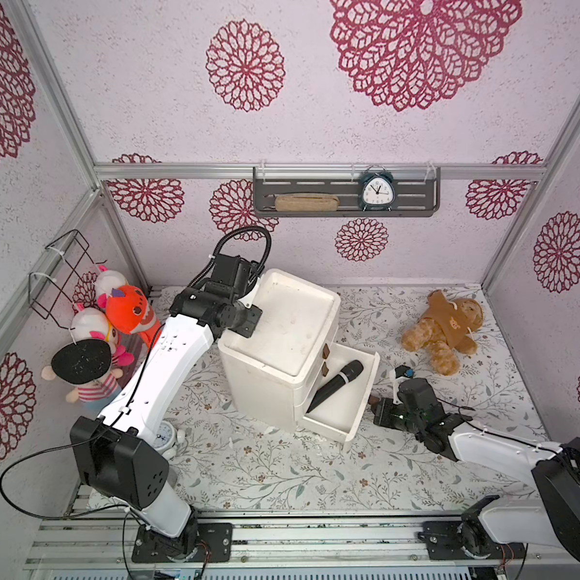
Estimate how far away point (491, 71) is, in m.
0.795
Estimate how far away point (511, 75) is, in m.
0.796
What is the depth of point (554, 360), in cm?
96.8
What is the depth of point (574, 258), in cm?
89.6
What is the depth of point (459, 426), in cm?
64.7
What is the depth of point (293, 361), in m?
0.762
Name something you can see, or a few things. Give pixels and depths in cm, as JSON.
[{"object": "aluminium mounting rail", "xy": [50, 543], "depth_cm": 76.6}, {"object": "white plush doll striped shirt", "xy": [86, 323], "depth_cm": 87.0}, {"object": "pink eared white plush", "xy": [107, 280], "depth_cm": 96.7}, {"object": "black haired plush doll", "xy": [85, 364], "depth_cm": 78.0}, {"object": "teal alarm clock", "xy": [377, 190], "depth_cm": 91.5}]
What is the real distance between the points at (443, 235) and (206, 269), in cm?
82.8
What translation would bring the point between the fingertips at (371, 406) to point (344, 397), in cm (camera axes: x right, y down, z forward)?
-6.0, -1.1, 6.5
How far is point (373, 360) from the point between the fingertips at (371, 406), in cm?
12.3
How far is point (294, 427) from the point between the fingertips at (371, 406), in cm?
20.2
